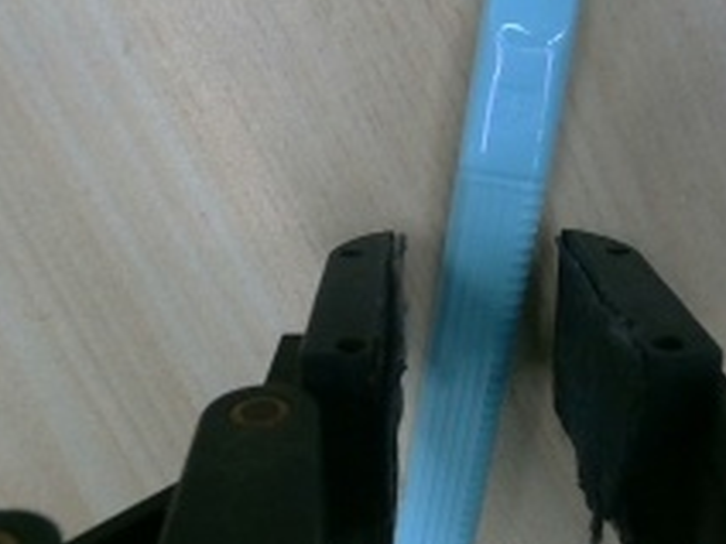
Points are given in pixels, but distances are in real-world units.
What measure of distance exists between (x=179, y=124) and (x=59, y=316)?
0.04 meters

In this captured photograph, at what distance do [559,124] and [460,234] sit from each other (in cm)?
2.1

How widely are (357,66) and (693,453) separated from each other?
0.07 m

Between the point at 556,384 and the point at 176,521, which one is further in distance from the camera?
the point at 556,384

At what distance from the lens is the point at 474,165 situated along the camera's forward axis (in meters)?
0.10

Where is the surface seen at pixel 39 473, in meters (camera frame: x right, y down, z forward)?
(-0.053, 0.033, 0.128)

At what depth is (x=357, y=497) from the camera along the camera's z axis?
7.3 cm

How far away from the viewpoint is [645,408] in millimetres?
68

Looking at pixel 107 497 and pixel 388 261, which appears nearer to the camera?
pixel 388 261

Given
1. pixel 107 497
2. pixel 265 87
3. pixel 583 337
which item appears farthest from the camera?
pixel 107 497

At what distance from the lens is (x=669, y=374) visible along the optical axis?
6.7cm

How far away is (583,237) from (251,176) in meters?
0.05

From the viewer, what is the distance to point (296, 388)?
0.07 metres

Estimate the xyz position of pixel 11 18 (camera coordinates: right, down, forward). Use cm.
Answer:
(-4.9, -3.6, 10.7)

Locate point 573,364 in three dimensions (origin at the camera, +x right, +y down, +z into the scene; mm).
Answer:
(25, 11, 86)

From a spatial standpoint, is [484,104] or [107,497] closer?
[484,104]

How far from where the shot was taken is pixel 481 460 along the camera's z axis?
0.376 feet

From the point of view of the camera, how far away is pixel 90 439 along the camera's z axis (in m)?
0.12

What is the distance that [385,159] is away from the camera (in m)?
0.10

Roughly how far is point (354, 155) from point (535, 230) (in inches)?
1.10

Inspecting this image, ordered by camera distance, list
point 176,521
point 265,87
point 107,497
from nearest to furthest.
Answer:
point 176,521, point 265,87, point 107,497

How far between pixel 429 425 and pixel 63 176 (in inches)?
2.61

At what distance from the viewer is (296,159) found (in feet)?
0.35
